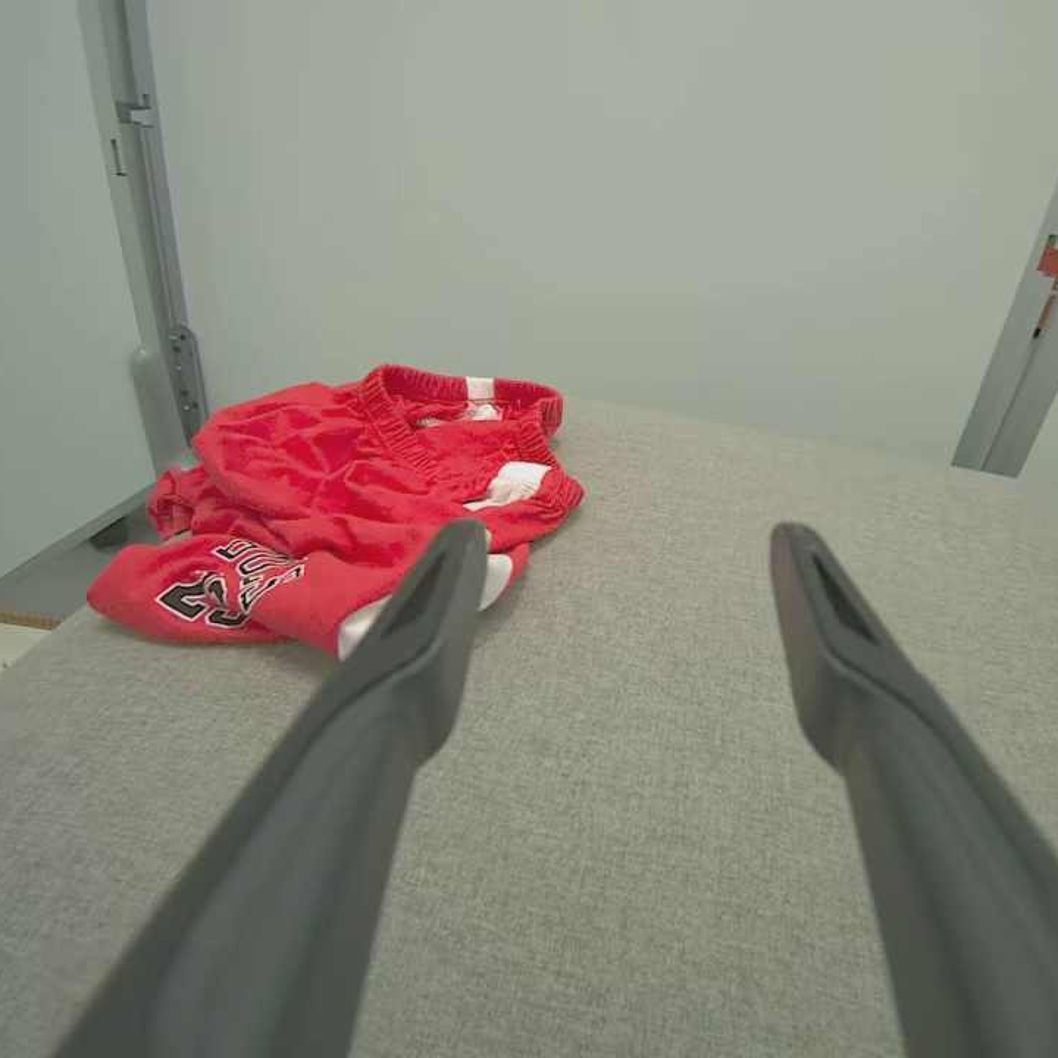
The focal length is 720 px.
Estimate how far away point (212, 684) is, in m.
0.259
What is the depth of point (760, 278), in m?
0.751
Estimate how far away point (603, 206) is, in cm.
75.1
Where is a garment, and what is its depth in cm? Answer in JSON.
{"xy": [346, 468], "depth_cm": 34.0}
